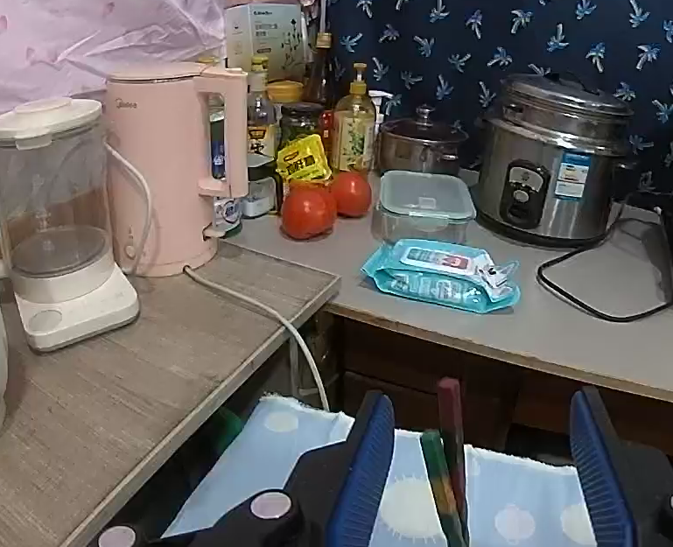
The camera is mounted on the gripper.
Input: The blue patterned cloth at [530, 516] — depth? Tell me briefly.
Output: The blue patterned cloth at [530, 516] lies at roughly 405 mm from the camera.
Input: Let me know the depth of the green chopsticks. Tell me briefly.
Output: The depth of the green chopsticks is 211 mm.
